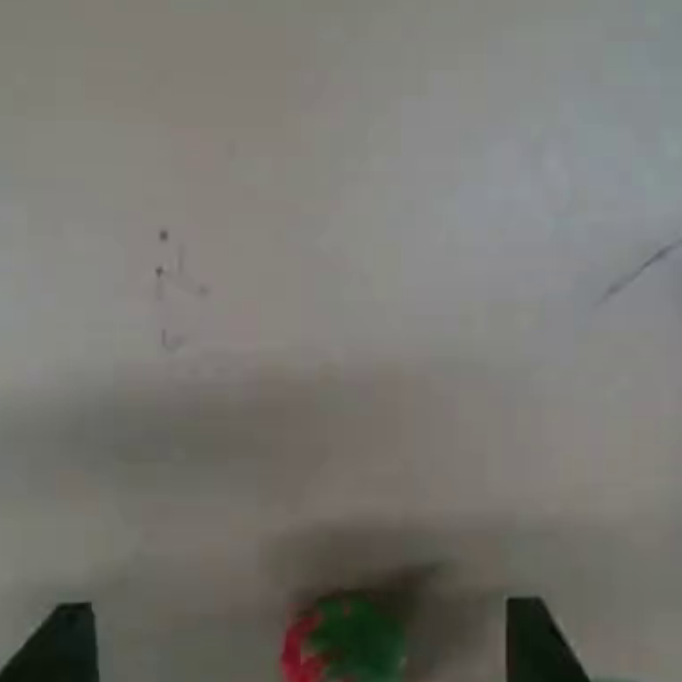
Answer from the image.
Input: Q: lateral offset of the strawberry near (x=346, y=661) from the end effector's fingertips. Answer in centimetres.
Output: 0.9cm right, roughly.
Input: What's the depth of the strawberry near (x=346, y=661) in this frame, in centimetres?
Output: 17.2cm, roughly.
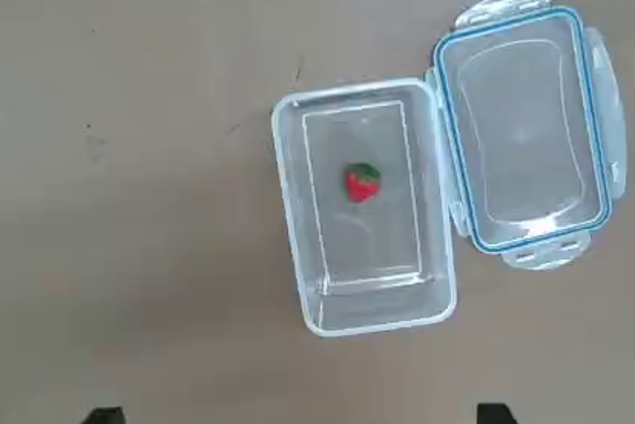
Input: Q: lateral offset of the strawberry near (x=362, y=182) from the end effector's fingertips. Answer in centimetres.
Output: 2.8cm right, roughly.
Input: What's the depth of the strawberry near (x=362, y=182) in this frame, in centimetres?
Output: 52.5cm, roughly.
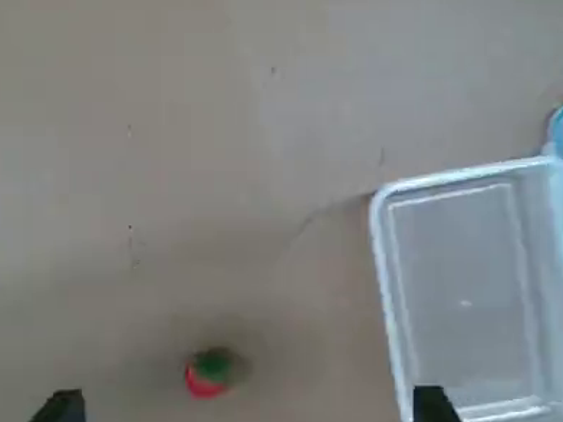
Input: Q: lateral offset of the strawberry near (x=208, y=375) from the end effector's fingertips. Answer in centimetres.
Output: 4.7cm left, roughly.
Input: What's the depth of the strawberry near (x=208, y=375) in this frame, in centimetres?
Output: 40.1cm, roughly.
